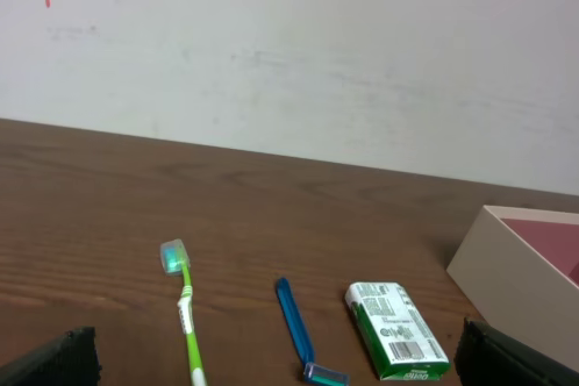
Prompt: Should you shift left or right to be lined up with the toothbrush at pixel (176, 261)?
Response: left

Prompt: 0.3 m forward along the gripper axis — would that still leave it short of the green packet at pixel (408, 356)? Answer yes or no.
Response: no

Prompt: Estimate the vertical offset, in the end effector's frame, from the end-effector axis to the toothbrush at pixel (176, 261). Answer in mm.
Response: Go 121 mm down.

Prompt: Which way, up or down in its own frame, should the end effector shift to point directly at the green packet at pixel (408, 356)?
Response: Shift down.

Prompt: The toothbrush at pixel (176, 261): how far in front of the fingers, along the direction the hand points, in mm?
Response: 219 mm more.

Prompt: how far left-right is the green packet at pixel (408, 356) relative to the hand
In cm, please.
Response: 10.5 cm to the right or so.

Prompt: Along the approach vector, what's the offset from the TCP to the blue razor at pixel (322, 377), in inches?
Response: Looks like 4.8 in.

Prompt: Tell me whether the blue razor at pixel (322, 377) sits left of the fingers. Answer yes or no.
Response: no

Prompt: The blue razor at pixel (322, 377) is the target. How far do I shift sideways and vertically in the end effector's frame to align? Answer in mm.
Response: Shift 38 mm to the right and 156 mm down.

